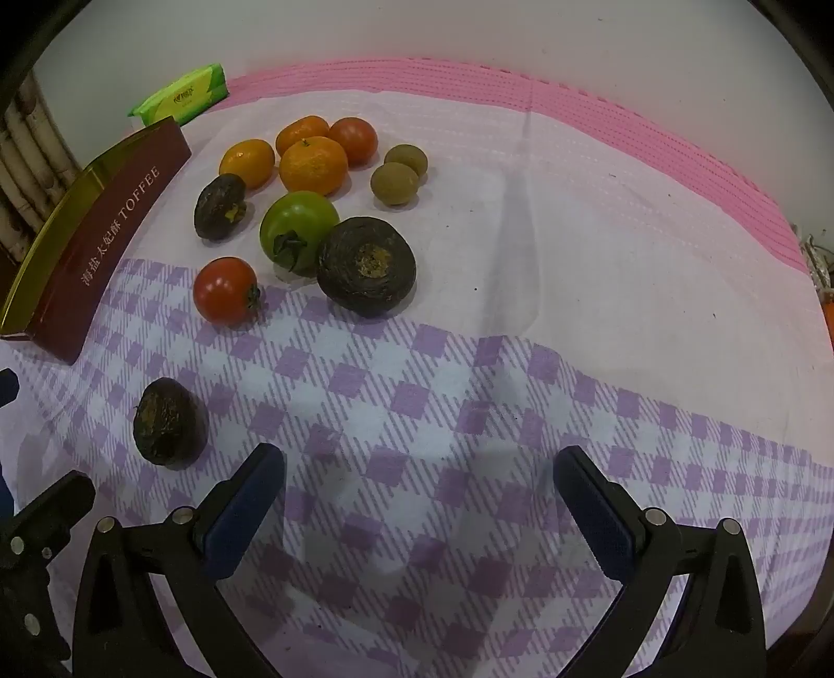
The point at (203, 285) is 0.9 inches above the table.
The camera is 4.7 inches above the table.
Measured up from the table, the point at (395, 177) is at 0.7 inches.
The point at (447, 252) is 0.0 inches above the table.
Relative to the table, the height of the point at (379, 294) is 0.6 inches.
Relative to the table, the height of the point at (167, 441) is 0.7 inches.
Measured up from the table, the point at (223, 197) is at 1.0 inches.
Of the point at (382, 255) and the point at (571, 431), the point at (382, 255) is higher.
